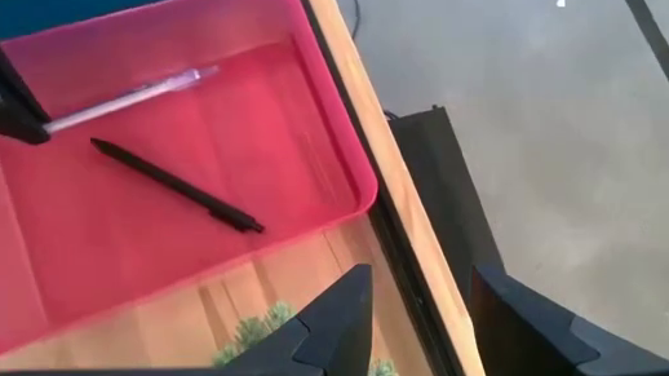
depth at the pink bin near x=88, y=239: 310 millimeters.
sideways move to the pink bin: Left by 235 millimeters.
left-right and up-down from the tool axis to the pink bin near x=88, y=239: Left by 235 millimeters, down by 75 millimeters.
